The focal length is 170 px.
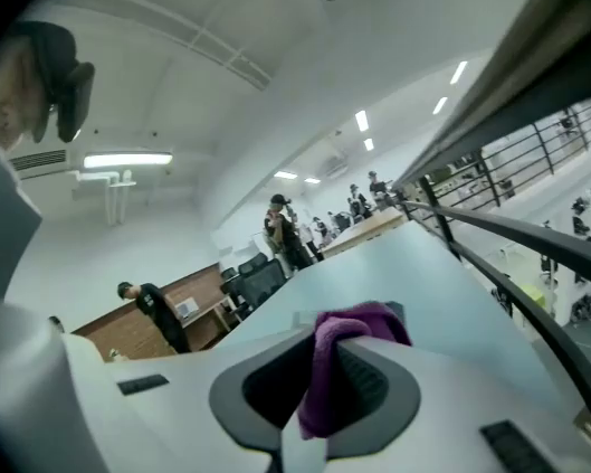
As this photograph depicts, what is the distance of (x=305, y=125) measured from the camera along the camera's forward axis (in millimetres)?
2263

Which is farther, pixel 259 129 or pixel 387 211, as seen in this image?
pixel 259 129

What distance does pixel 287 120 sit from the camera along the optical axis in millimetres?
2359

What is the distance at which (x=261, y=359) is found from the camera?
0.07 meters

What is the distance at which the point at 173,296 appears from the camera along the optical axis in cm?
283.7

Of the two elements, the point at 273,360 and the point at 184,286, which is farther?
the point at 184,286

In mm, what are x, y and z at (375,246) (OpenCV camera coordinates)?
(375, 45, 732)

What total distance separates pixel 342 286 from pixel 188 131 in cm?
339.9

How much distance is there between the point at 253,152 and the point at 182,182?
76.38 inches

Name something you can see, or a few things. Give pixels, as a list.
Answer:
- cloth [321,368]

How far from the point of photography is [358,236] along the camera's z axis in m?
1.38

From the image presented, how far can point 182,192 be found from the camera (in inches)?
142.24

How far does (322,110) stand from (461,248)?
96.96 inches

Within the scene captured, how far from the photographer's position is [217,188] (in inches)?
135.03

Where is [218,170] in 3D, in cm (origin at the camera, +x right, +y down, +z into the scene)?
(-160.0, -135.3, 329.8)

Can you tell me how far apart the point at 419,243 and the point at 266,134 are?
286.1 cm

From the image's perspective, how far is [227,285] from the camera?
2.98 metres

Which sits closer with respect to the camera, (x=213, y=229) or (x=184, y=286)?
(x=184, y=286)
